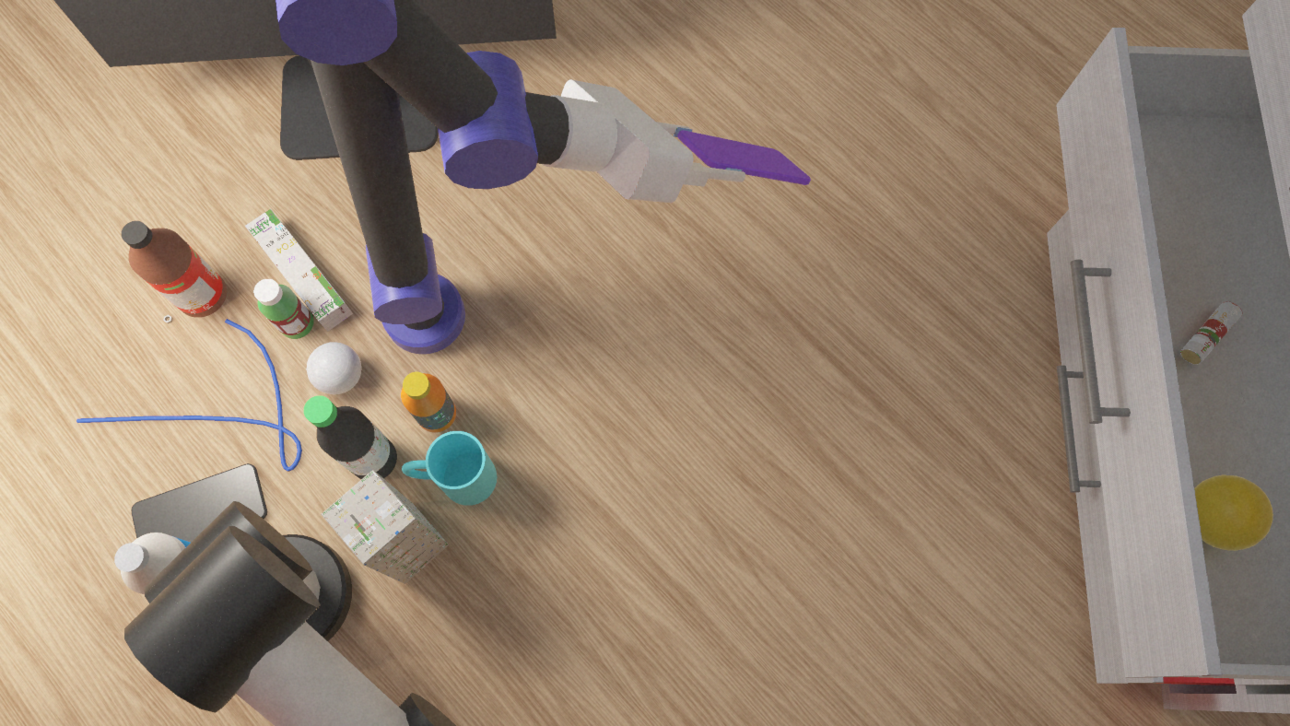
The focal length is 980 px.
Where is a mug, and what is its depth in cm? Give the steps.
Position in the image: (457, 468)
Endpoints: (428, 449), (495, 485)
Span in pixels = sqrt((495 - 428)**2 + (485 - 449)**2) = 76 px
Physical span ~ 9.1 cm
Distance from the camera = focal length * physical span / span in pixels = 980 * 9.1 / 76 = 117.3 cm
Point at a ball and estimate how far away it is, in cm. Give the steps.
Position in the image: (334, 368)
Endpoints: (307, 368), (360, 368)
Span in pixels = 360 - 307 = 53 px
Physical span ~ 6.4 cm
Distance from the camera = focal length * physical span / span in pixels = 980 * 6.4 / 53 = 118.3 cm
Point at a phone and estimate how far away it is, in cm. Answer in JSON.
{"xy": [743, 158], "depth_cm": 106.6}
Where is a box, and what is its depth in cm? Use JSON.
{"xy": [299, 270], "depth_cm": 128.0}
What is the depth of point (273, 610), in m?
0.827
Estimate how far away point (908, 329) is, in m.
1.307
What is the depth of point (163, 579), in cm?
95.7
